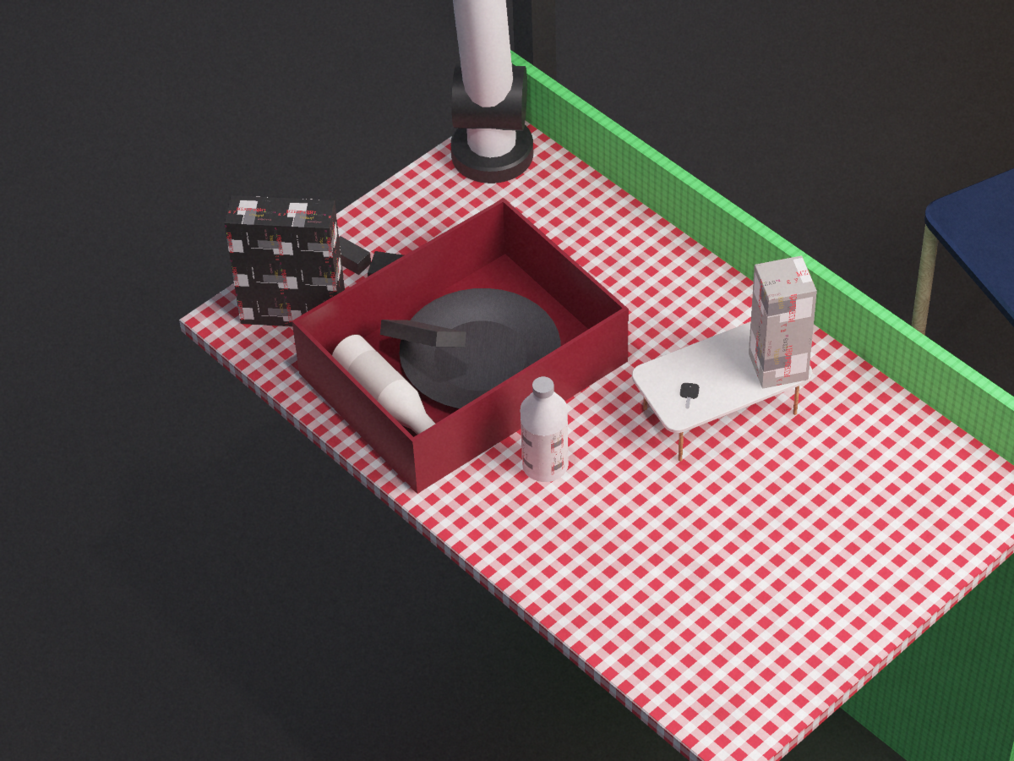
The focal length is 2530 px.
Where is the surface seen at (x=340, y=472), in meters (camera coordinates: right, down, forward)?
(-0.322, 0.177, 4.887)

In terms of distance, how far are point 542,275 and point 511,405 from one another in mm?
297

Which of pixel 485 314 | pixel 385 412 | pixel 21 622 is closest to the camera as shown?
pixel 385 412

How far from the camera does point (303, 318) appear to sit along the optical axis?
3761 mm

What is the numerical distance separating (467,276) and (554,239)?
0.518ft

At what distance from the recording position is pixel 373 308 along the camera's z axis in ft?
12.657

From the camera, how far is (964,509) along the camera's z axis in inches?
143.43

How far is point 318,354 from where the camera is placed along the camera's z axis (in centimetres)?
373.4

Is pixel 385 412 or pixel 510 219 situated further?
pixel 510 219

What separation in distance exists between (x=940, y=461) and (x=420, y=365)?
2.589 ft

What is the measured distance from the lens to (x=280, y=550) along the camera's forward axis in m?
4.769

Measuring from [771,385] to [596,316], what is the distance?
0.313 m

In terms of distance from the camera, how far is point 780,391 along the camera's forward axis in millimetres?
3685

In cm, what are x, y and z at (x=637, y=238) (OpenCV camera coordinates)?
(20.7, -22.4, 401.1)

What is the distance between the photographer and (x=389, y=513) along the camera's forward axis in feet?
15.807

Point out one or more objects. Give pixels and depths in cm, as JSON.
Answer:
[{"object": "box", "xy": [423, 333], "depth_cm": 374.6}, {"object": "bottle", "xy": [544, 433], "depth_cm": 361.2}]

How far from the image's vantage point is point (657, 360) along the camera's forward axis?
3727 mm

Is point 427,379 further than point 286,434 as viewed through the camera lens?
No
